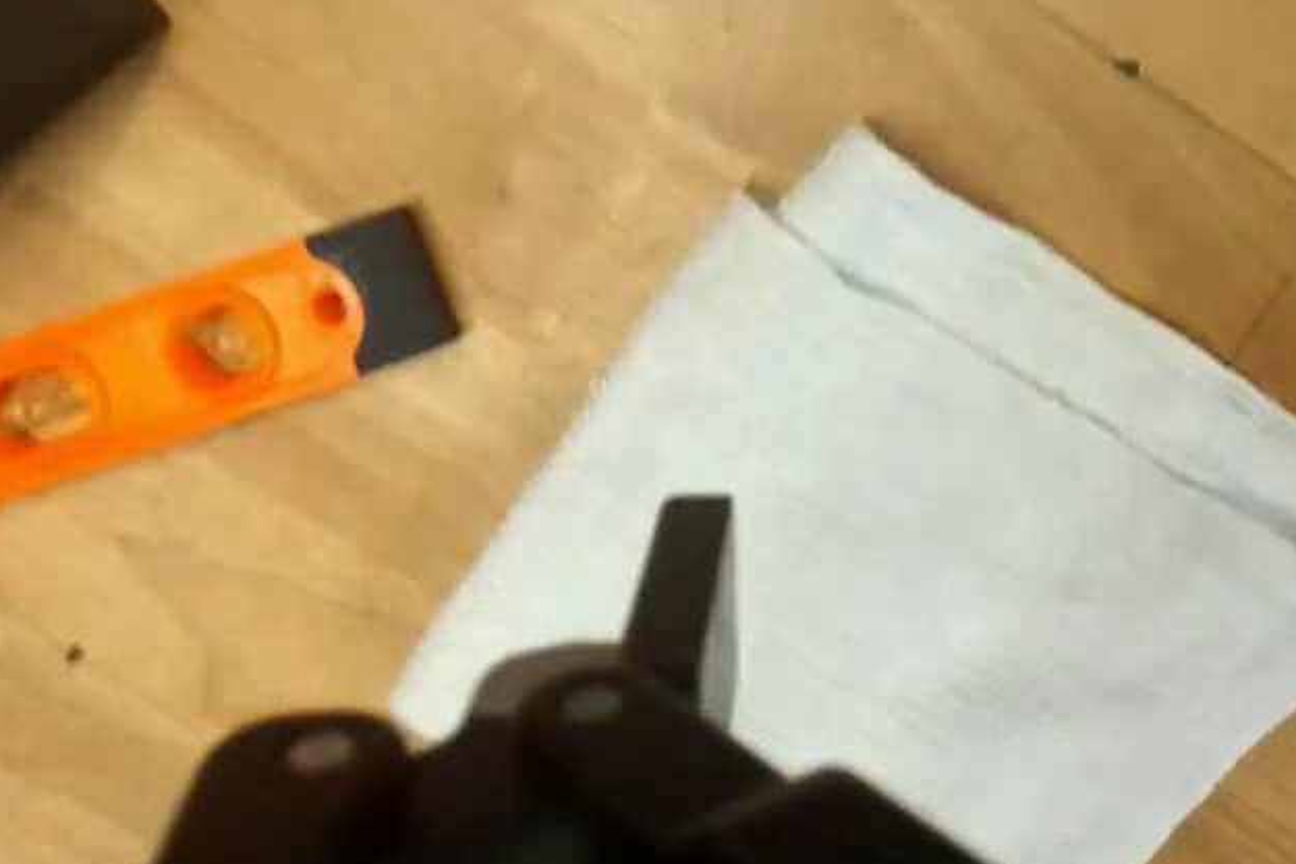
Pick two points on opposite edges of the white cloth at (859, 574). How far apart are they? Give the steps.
Real span ≈ 20.3 cm
Opposite edges: (594, 397), (1200, 801)
Span in the image = sqrt((1200 - 594)^2 + (801 - 397)^2) = 728 px
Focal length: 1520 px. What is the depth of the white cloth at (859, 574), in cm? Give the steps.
Depth = focal length * real span / span in the image = 1520 * 20.3 / 728 = 42.4 cm
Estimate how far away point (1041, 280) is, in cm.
40.7
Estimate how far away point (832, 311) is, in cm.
40.4
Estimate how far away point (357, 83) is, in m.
0.41
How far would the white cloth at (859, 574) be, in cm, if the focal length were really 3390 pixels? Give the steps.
Depth = focal length * real span / span in the image = 3390 * 20.3 / 728 = 94.5 cm
